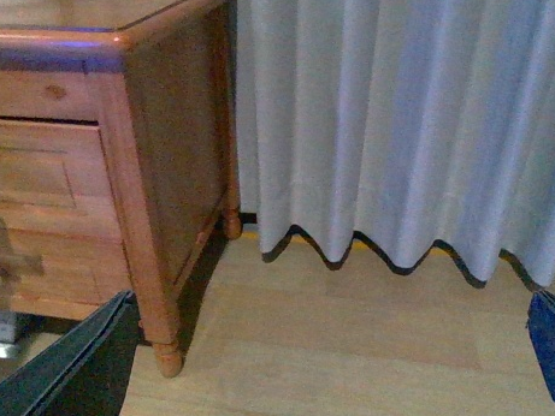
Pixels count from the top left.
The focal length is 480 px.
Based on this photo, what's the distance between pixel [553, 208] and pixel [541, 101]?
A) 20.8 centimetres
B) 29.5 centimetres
A
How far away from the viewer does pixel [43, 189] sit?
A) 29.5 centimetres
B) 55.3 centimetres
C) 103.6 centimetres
B
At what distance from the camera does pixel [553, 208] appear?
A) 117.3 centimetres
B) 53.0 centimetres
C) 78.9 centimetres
C
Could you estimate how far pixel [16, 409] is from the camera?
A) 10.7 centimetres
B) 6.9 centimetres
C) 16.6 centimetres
B
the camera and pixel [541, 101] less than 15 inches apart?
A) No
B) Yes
A
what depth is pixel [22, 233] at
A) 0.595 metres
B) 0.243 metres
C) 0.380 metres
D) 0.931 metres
A
